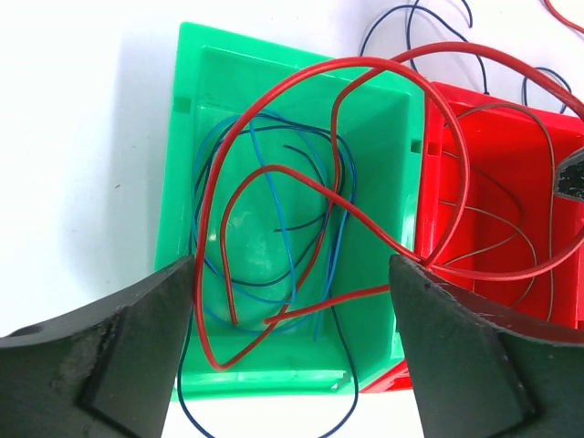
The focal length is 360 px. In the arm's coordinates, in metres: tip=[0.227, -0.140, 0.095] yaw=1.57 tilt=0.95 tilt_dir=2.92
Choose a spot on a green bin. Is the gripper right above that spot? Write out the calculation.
Green bin: pixel (225, 68)
Where the gripper would land: (251, 251)
Gap right in the picture ≈ -0.023 m
Gap up in the picture ≈ 0.089 m
Picture right, in the arm's axes = (cos(yaw), sin(yaw)) = (cos(1.57), sin(1.57)) = (0.001, 1.000)
Picture up, in the arm's axes = (-sin(yaw), cos(yaw)) = (-1.000, 0.001)
Move = gap right × picture right + gap up × picture up = -0.023 × (0.001, 1.000) + 0.089 × (-1.000, 0.001) = (-0.089, -0.023) m
Target = tip + move = (0.227, -0.140) + (-0.089, -0.023) = (0.138, -0.163) m
Length of the move = √((-0.089)² + (-0.023)²) = 0.092 m
Lined up (within 0.02 m)? 0.092 ≥ 0.02, so no
